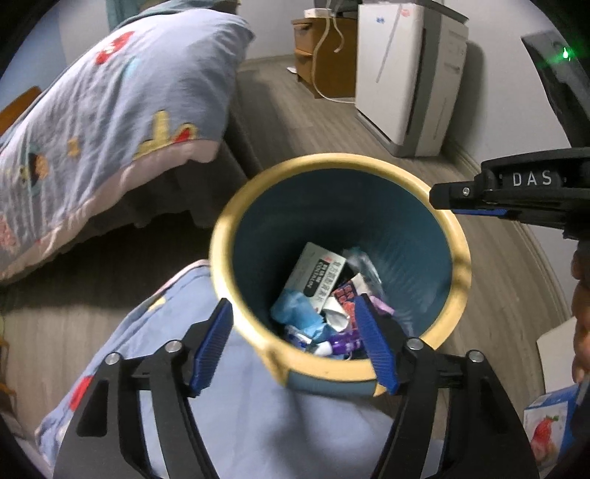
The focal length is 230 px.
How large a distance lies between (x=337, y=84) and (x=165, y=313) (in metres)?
1.30

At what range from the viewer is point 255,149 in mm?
774

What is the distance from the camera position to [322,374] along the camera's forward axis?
0.14 meters

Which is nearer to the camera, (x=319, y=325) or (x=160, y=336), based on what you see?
(x=160, y=336)

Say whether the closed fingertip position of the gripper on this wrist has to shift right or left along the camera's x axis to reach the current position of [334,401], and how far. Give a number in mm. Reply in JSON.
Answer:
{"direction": "right", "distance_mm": 32}

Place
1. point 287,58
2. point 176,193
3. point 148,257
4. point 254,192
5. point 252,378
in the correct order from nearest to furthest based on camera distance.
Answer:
point 252,378 < point 254,192 < point 176,193 < point 148,257 < point 287,58

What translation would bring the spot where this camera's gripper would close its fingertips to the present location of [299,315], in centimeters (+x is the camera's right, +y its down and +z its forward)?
(0.7, 6.5, 17.3)

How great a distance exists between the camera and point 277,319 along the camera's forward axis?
30.2 cm

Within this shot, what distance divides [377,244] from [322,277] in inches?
4.04

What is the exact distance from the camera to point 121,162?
0.19 metres

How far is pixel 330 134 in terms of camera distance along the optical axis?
0.82 m

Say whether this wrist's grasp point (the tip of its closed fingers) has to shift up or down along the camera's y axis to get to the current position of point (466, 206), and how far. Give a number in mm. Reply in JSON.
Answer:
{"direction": "up", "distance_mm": 60}

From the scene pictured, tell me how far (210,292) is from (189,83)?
20.4cm

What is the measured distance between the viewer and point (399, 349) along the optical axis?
0.237ft

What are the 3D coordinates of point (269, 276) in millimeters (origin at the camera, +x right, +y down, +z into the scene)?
(-37, 49, 331)

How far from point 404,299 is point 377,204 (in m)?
0.15

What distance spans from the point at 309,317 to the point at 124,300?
0.48 m

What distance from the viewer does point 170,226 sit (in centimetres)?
57.0

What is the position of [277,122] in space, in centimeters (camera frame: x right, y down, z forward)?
(-8.0, -54.1, 90.7)

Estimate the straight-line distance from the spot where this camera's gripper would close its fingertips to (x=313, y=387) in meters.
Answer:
0.07

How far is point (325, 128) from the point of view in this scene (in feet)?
2.78

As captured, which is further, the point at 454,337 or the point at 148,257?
the point at 148,257

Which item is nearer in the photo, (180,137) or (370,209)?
(180,137)

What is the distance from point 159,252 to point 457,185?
24.50 inches

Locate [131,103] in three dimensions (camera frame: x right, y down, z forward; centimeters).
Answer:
(-17.0, -14.6, 15.6)

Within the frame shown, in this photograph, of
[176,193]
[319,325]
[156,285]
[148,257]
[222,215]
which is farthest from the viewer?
[148,257]

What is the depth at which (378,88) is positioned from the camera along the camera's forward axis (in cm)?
64.9
